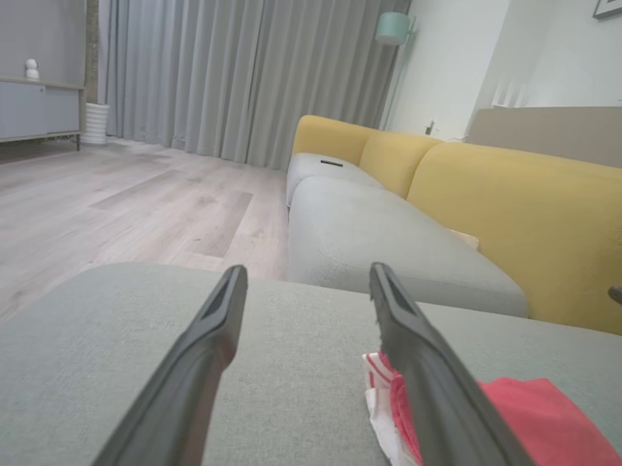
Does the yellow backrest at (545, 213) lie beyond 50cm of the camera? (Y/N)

Y

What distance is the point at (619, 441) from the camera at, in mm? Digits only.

293

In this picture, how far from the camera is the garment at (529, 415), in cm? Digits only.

24.7

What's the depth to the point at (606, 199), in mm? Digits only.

710

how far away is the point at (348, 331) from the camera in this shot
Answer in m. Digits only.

0.383

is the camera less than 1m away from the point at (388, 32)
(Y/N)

N

